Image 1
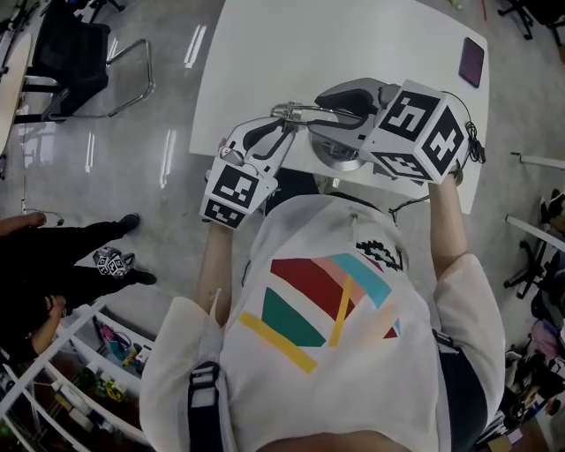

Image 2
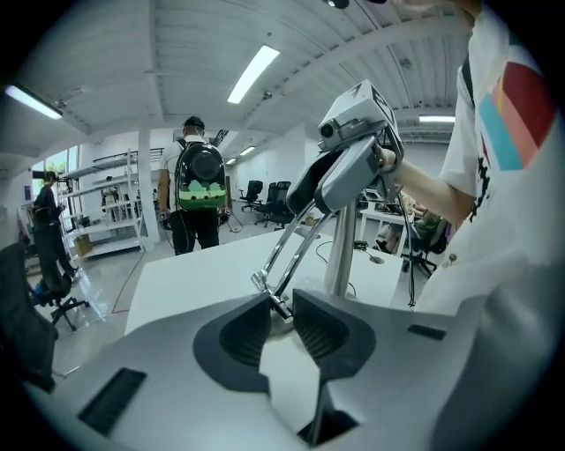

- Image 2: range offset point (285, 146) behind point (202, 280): 3.3 meters
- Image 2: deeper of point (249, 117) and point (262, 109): point (249, 117)
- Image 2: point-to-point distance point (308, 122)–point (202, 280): 4.2 meters
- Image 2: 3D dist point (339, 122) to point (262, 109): 3.1 meters
